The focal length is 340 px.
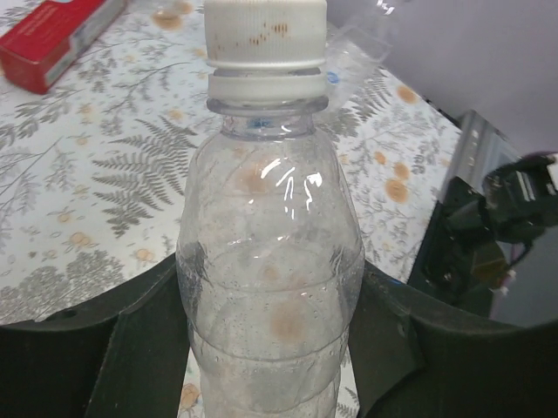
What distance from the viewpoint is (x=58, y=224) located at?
0.32m

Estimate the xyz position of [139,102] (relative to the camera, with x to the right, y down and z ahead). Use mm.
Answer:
(-157, -130, 402)

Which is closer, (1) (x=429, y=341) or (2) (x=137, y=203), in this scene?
(1) (x=429, y=341)

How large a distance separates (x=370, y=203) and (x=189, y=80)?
0.29 meters

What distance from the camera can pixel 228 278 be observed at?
84 mm

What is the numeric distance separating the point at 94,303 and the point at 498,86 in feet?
2.39

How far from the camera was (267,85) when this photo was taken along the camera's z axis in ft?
0.25

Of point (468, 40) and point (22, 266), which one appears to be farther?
point (468, 40)

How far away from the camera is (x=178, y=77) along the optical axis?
1.434ft

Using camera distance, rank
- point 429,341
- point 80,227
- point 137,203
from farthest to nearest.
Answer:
1. point 137,203
2. point 80,227
3. point 429,341

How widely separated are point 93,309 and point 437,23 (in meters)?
0.68

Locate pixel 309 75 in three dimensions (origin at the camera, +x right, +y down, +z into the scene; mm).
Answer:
(9, -32, 79)

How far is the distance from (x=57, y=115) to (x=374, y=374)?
0.40m

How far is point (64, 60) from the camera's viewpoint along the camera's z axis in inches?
14.49

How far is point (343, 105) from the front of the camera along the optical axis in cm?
52.5

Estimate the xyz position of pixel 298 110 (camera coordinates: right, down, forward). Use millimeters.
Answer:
(6, -24, 81)

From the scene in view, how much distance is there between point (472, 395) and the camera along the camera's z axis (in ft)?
0.18

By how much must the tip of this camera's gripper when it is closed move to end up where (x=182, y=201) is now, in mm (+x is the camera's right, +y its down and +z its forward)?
(-96, -30, 221)

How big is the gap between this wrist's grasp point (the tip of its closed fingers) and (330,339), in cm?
5.8

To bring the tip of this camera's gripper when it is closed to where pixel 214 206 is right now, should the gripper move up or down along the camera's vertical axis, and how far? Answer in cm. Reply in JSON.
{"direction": "up", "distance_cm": 1.9}

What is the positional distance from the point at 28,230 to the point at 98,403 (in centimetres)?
30.1

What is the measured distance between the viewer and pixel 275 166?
3.24 inches

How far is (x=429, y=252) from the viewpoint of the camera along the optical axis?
464 millimetres

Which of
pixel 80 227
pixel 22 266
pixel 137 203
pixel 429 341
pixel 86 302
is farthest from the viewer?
pixel 137 203

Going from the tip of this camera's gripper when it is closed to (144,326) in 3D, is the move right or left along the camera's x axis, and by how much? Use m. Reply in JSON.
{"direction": "left", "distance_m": 0.031}

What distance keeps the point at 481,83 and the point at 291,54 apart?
68.3 centimetres
